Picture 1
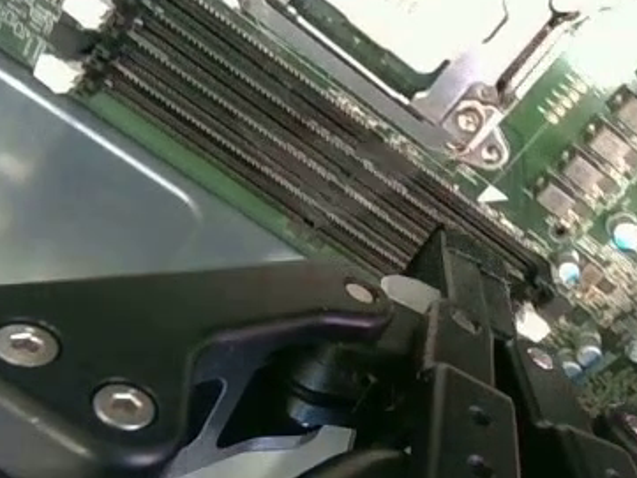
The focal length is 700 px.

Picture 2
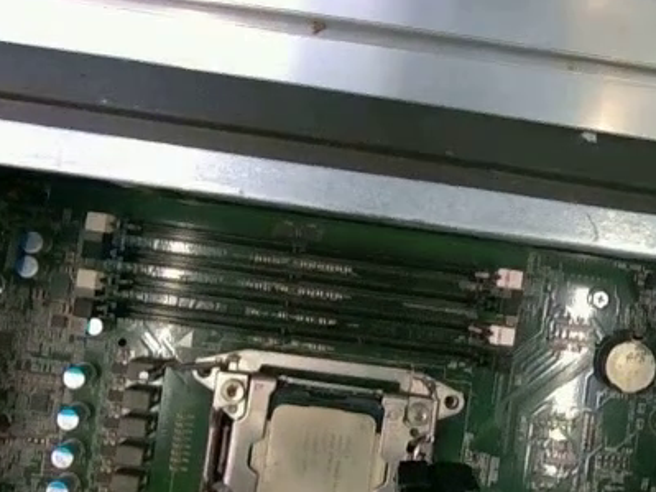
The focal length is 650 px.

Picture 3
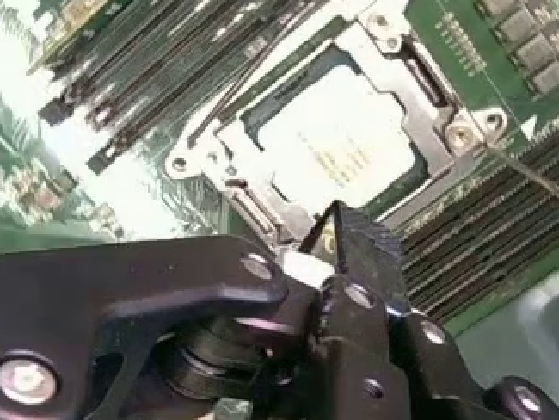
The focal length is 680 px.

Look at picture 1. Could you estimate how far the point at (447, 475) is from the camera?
7.7 cm
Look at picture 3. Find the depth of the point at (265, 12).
22.8 cm
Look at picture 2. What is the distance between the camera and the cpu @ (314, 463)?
24.5 cm
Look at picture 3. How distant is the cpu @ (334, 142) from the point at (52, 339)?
16.7 cm
